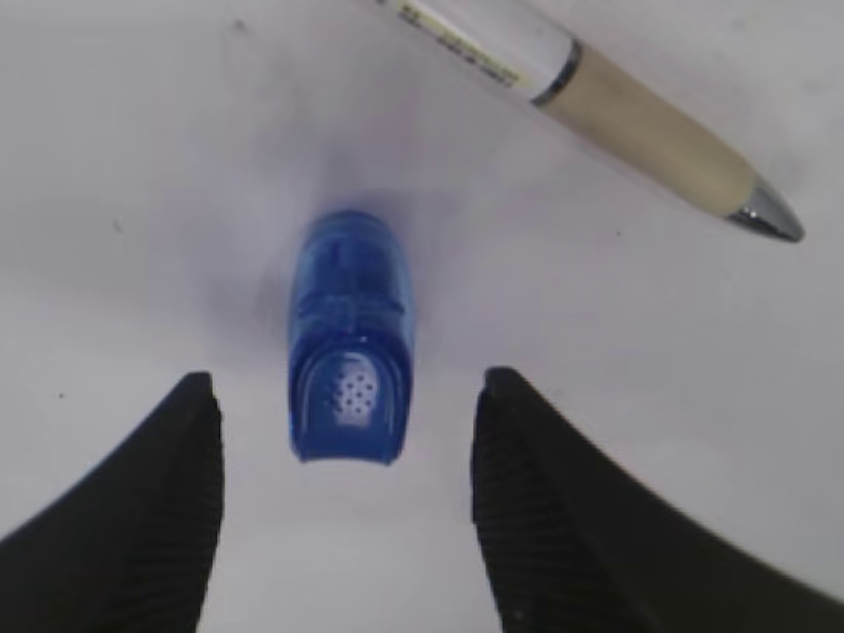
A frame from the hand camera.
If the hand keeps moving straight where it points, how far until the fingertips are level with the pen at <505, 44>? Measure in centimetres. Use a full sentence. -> Only counting the approach direction, the pen at <505, 44> is forward of the fingertip plane by 1.7 centimetres.
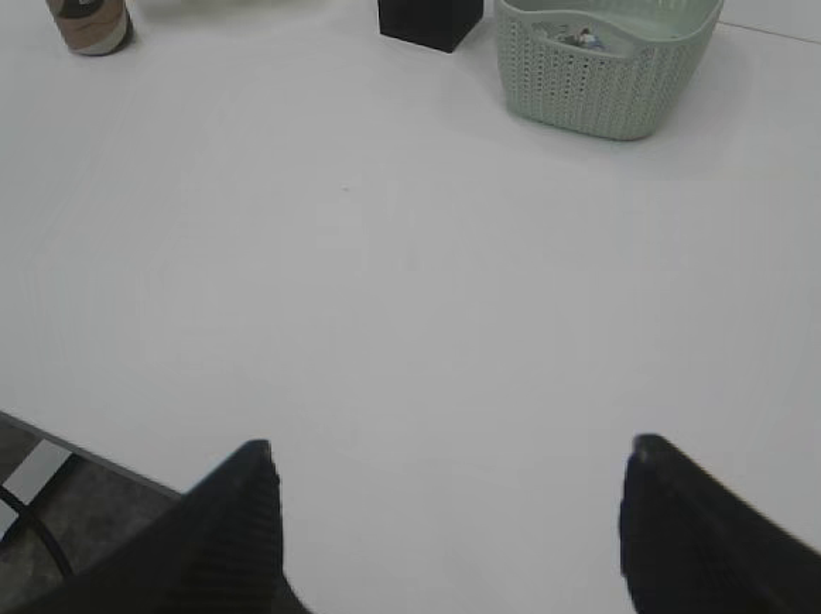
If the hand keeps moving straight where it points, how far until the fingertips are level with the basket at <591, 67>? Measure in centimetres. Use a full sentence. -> Only counting the approach direction, the basket at <591, 67> is forward of the fingertip plane by 39.9 centimetres.
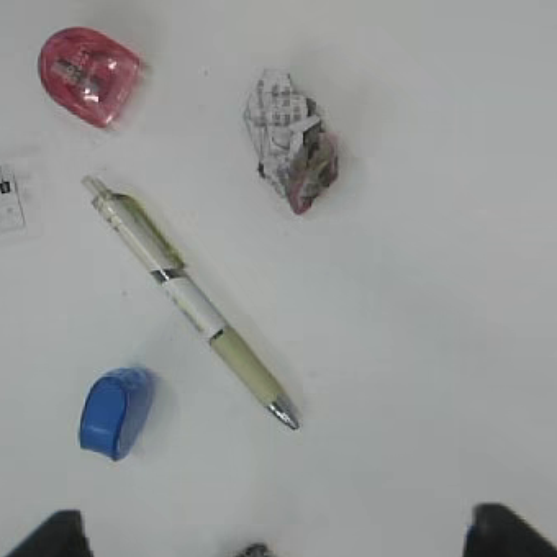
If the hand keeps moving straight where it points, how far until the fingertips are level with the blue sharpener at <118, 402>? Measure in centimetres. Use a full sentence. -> Only counting the approach direction, the blue sharpener at <118, 402> is forward of the fingertip plane by 20.3 centimetres.
